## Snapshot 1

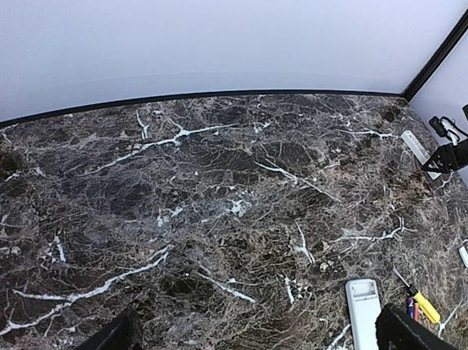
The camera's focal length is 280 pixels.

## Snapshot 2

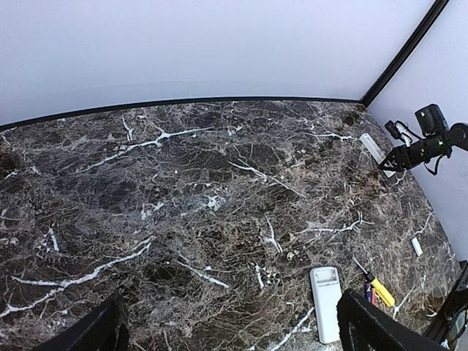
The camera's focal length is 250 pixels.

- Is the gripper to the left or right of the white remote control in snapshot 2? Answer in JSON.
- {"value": "left"}
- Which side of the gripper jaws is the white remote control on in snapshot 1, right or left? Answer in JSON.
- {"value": "right"}
